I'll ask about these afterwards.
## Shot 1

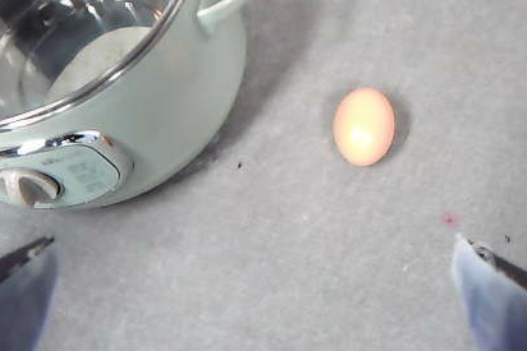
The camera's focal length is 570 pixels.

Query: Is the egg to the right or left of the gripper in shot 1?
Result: right
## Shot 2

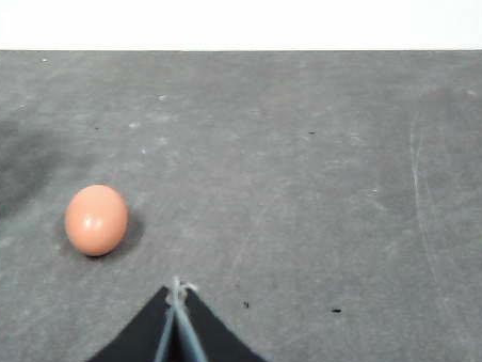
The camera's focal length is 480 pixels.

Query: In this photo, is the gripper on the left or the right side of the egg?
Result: right
